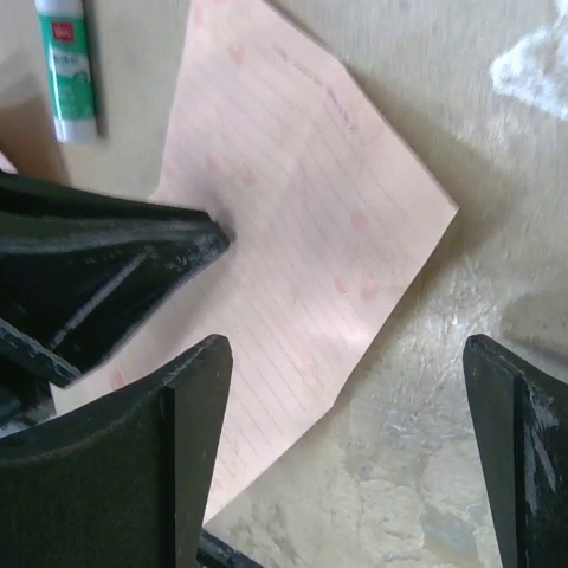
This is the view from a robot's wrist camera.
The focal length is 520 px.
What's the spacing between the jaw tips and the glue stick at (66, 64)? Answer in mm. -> 215 mm.
